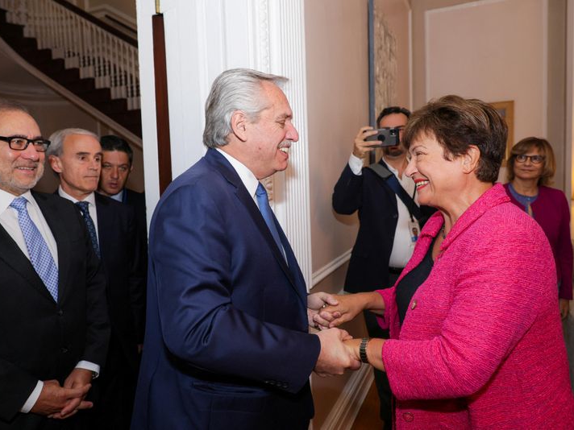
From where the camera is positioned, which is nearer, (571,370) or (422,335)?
(422,335)

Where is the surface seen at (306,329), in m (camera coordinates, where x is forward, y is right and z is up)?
(1.39, 0.06, -0.37)

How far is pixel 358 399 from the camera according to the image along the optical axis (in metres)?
3.16

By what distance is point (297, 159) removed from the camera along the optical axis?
7.17 ft

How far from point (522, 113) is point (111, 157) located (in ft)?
15.9

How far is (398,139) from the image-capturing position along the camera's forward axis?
2482mm

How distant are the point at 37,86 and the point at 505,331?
769 cm

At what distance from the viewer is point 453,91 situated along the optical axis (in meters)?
5.80

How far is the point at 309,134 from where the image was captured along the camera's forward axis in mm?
2353

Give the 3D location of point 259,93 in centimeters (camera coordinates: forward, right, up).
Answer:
(131, -8, 37)

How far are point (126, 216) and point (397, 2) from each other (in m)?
4.02

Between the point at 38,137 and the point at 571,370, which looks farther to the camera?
the point at 571,370

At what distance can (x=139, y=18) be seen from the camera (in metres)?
1.97

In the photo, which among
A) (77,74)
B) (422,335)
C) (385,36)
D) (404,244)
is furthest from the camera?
(77,74)

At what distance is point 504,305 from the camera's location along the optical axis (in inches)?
41.1

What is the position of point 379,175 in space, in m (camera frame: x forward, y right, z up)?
(2.67, 0.56, 0.24)

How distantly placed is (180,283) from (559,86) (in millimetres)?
5666

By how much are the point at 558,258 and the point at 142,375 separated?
3.08 m

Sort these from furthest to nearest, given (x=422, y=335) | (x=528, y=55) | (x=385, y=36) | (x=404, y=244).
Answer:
(x=528, y=55), (x=385, y=36), (x=404, y=244), (x=422, y=335)

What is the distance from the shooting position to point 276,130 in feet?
4.45

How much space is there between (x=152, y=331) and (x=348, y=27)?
2567mm

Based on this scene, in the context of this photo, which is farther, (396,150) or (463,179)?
(396,150)

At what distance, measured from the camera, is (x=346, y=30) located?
299 centimetres
